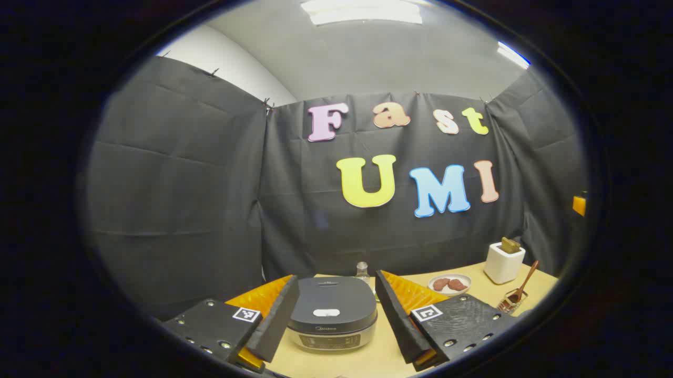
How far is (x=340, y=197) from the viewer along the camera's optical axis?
1012 mm

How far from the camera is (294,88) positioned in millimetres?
2771

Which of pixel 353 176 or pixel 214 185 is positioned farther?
pixel 353 176

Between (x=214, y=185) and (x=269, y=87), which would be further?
(x=269, y=87)

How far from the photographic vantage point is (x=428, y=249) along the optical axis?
826 mm

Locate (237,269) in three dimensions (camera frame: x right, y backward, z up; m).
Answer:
(-0.574, -0.756, -0.535)

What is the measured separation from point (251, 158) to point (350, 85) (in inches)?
103.92

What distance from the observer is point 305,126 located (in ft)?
3.921

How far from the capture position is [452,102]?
1.009 metres

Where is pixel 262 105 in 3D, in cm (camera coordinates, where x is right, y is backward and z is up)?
(-67.6, -125.7, 87.2)

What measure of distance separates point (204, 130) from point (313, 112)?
33.20 inches

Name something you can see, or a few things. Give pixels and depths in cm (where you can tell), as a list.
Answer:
- wooden spoon (533,269)
- plate (449,284): 49.6 cm
- closed dark-lidded rice cooker (332,312)
- chopstick holder (508,304)
- small clear bottle (362,272)
- white toaster (503,262)

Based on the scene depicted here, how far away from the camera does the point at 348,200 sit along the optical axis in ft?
3.247

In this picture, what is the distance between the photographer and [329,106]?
3.948 ft

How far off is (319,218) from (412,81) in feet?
9.806

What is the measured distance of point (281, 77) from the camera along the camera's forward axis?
2360 millimetres

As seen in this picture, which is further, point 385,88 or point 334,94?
point 334,94

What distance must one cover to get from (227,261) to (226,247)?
0.098 metres
